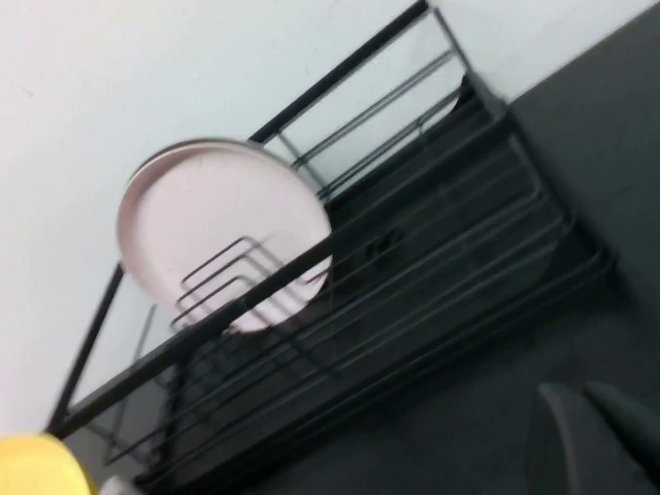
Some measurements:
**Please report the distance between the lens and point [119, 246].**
From the lens, point [119, 246] is about 22.6 in away.

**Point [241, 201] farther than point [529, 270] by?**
From the camera, point [241, 201] is more distant than point [529, 270] by 5.1 in.

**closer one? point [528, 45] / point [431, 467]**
Comparing how far point [528, 45] and point [431, 467] are from the camera, the nearer is point [431, 467].

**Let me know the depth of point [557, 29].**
From the lens, point [557, 29] is about 25.5 in away.

